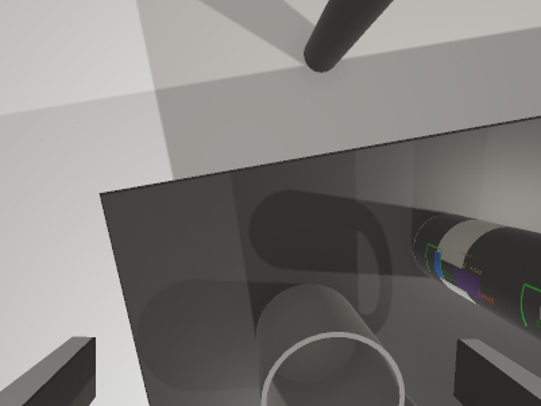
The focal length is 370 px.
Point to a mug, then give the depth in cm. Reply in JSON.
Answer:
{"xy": [327, 381], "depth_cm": 29.0}

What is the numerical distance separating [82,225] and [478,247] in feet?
3.098

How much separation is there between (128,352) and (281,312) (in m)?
0.889

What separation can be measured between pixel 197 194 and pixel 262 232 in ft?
0.185

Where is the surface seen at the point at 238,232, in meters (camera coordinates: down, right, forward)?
(0.023, -0.025, 0.281)

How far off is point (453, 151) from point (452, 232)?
7.4cm

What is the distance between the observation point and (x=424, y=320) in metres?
0.299

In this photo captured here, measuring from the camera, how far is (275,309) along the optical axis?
26.5cm

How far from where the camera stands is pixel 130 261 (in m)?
0.278

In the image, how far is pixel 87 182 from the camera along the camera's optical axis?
935 mm

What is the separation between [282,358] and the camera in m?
0.204

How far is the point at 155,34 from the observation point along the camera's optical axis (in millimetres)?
913

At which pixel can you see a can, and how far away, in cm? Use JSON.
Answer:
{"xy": [526, 281], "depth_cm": 17.4}

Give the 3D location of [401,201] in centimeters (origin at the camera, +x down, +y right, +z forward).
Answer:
(-0.1, 10.2, 28.8)

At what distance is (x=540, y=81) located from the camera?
99.4cm

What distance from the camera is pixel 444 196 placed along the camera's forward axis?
29.0 cm
